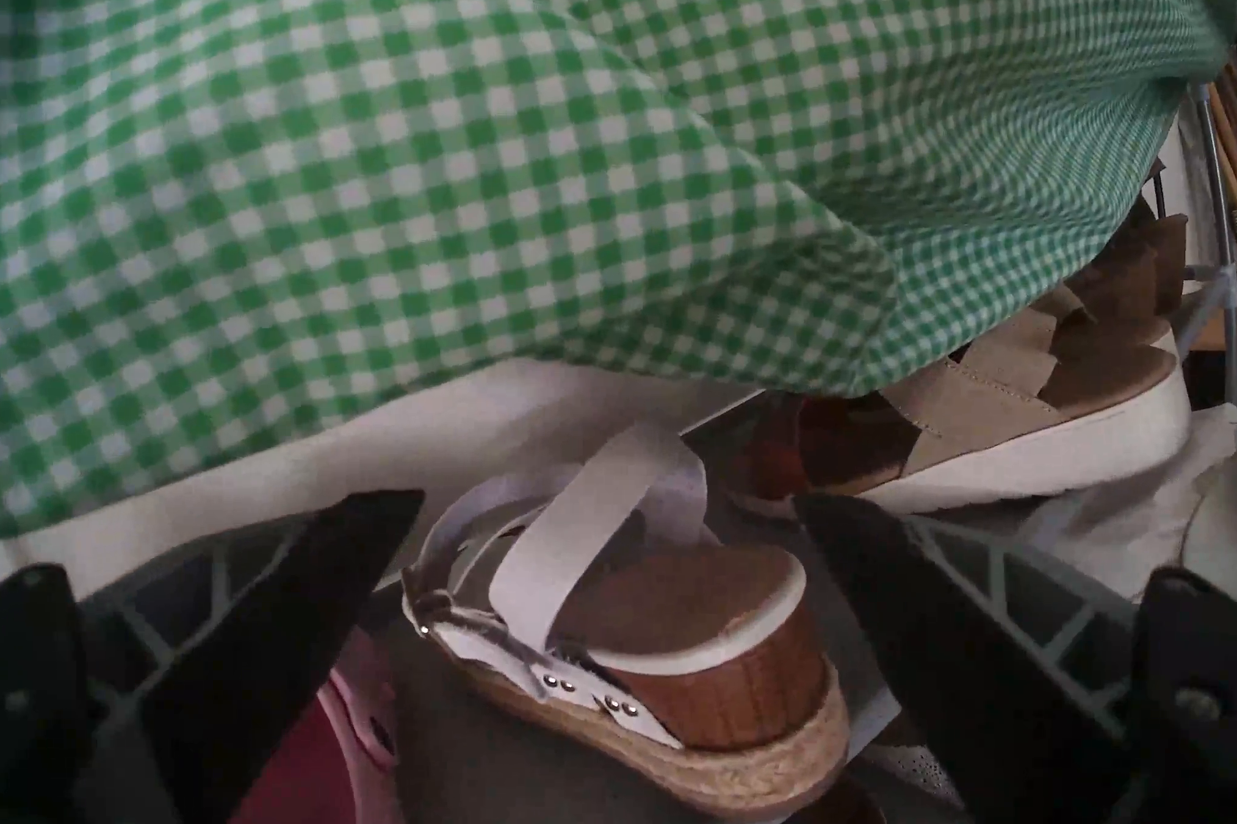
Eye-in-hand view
how big is the matching sandal @ (583, 661) lengthwise
I need it in cm. A rough figure will do. Answer in JSON.
Answer: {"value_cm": 14}
The matching sandal @ (583, 661) is how far from the camera (cm)? A rough figure will do. Answer in JSON.
Answer: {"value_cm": 17}
